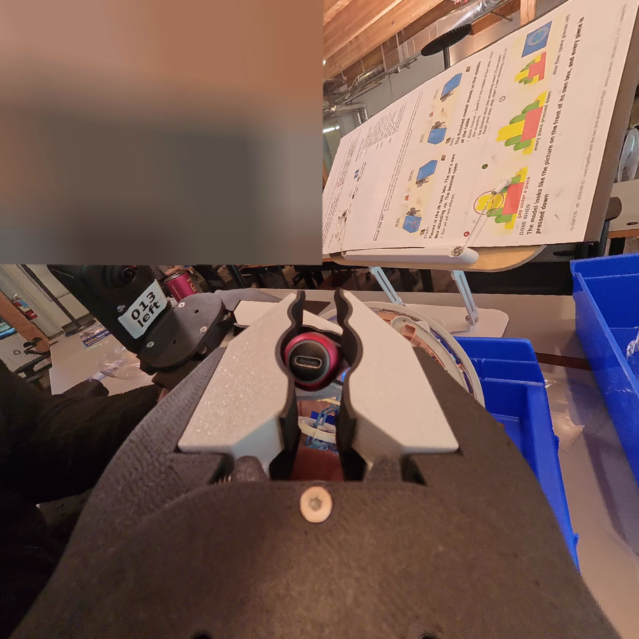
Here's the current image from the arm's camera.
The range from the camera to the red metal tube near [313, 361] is 0.107 m.
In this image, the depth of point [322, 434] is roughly 0.249 m.
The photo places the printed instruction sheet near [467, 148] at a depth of 0.342 m.
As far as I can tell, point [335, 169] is 0.568 m from the camera.
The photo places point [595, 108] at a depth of 0.255 m.
